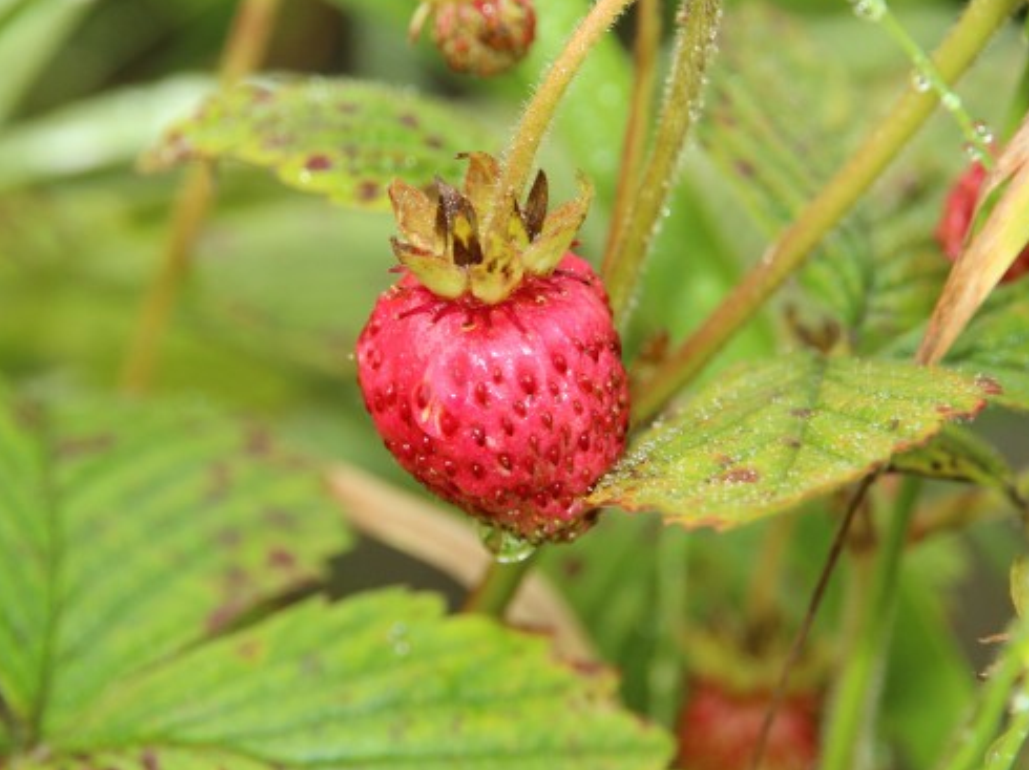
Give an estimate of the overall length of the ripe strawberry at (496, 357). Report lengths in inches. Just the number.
0.7

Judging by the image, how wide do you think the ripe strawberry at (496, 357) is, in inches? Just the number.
0.5

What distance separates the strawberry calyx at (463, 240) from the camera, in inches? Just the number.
5.3

